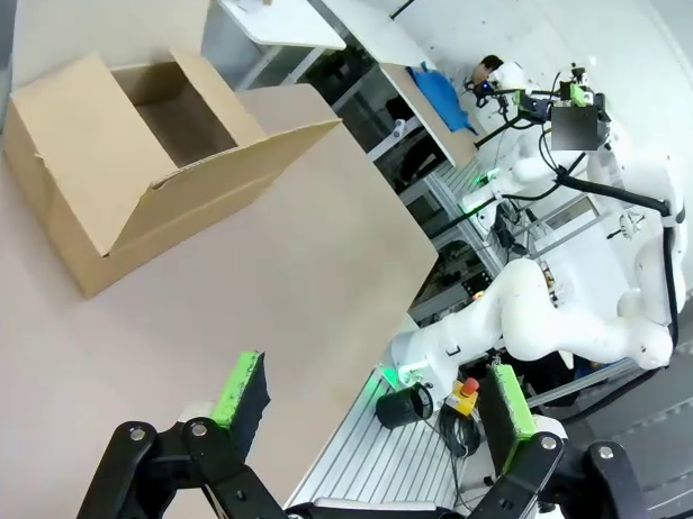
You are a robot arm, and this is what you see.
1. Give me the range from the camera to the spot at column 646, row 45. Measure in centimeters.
218.8 cm
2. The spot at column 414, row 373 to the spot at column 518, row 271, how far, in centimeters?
33.6 cm
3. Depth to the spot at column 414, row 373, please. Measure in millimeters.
927 mm
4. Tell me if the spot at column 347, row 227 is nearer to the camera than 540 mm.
nope
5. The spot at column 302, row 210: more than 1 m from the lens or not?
nope
